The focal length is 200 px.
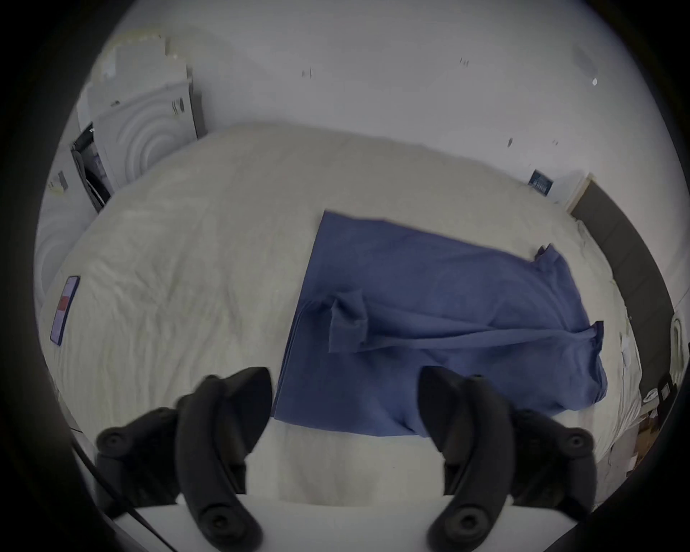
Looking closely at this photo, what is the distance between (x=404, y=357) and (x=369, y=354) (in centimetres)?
3.8

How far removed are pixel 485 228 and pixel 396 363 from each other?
1.174 ft

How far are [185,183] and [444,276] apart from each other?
1.880 feet

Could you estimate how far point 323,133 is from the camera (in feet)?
2.052

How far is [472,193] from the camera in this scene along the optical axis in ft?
1.510

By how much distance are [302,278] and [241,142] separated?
24.02 inches

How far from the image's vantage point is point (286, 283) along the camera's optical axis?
235mm

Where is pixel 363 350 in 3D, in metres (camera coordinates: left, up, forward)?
(-0.018, -0.074, 0.196)

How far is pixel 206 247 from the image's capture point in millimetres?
253

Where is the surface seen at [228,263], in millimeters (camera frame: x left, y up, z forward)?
(156, 18, 242)

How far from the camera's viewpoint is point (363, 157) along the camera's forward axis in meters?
0.499

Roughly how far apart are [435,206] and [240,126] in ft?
2.970

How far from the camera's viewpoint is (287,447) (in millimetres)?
137

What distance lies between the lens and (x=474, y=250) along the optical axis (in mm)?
301

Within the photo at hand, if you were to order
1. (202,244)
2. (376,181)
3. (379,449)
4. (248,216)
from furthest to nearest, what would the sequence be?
1. (376,181)
2. (248,216)
3. (202,244)
4. (379,449)

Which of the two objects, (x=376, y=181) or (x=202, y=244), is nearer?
(x=202, y=244)

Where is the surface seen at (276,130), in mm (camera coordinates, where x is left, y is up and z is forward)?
(267, 566, 627)

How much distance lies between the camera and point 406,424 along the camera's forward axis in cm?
15.6

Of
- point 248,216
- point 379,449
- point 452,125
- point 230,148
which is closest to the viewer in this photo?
point 379,449

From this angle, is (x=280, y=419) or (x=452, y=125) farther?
(x=452, y=125)

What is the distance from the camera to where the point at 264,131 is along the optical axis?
60.9 cm

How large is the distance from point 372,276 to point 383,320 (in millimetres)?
59

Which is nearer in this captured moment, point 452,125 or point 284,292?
point 284,292
